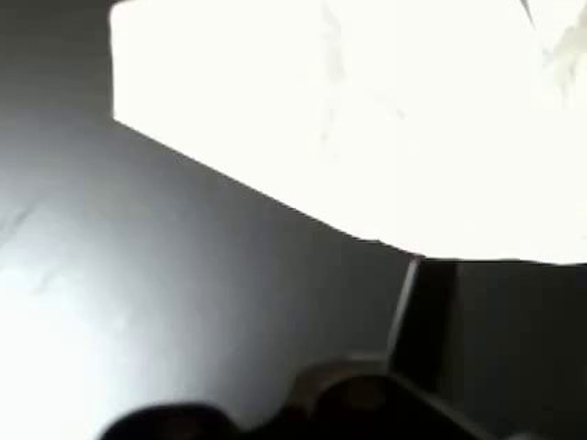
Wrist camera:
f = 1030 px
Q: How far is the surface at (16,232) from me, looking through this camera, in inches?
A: 13.4
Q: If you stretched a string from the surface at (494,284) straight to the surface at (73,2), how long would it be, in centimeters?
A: 15.5
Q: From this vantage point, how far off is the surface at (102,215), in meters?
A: 0.337
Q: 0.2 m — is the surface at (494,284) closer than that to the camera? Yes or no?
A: No.
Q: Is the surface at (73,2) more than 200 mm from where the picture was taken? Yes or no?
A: Yes.
